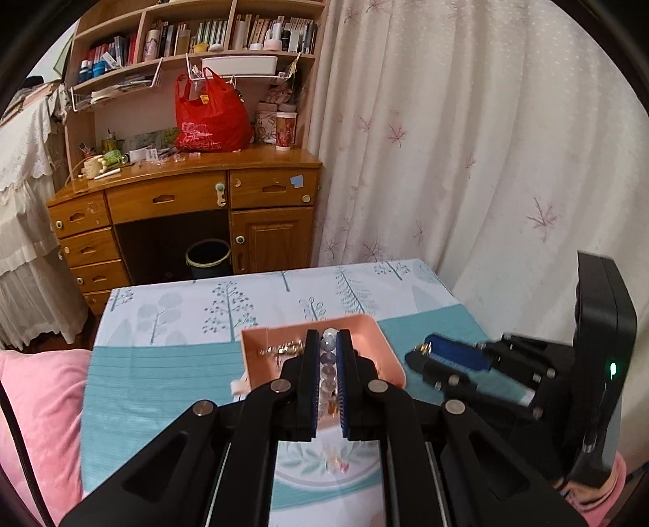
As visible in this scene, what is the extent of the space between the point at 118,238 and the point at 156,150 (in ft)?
1.27

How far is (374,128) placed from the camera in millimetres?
547

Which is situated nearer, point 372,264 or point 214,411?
point 214,411

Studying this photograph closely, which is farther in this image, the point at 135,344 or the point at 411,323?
the point at 411,323

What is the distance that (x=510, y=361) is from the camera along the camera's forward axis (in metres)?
0.13

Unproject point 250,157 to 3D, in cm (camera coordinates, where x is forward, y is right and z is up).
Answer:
(84.5, -27.6, 44.8)

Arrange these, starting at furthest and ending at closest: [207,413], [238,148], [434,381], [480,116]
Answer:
[238,148] → [480,116] → [434,381] → [207,413]

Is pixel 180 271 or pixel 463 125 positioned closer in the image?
pixel 463 125

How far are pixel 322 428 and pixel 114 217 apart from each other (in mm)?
981

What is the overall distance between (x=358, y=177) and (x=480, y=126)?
395mm

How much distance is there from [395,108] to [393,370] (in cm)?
57.9

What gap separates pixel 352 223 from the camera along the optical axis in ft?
2.38

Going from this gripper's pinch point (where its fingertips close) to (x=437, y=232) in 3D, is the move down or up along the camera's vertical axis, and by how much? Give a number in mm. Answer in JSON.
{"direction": "up", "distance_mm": 132}

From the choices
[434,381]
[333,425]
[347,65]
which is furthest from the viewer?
[347,65]

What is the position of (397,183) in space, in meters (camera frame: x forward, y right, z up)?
(0.606, 0.196, 0.240)

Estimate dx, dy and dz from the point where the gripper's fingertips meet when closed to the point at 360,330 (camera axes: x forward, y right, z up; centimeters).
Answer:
(22.0, 5.4, -4.5)

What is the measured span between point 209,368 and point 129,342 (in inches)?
5.69

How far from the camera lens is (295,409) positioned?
0.233 feet

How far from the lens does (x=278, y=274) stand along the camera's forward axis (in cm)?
44.8

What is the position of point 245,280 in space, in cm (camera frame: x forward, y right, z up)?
(42.3, -13.7, -0.9)

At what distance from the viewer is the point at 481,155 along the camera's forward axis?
39.4cm

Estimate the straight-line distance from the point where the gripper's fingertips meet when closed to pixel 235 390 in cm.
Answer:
17.4

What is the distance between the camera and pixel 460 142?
0.39 metres

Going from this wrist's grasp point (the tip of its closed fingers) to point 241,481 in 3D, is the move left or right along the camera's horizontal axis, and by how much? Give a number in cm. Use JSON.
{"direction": "left", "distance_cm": 1.8}

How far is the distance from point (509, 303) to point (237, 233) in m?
0.91

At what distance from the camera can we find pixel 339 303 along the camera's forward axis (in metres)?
0.41

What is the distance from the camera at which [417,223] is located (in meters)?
0.59
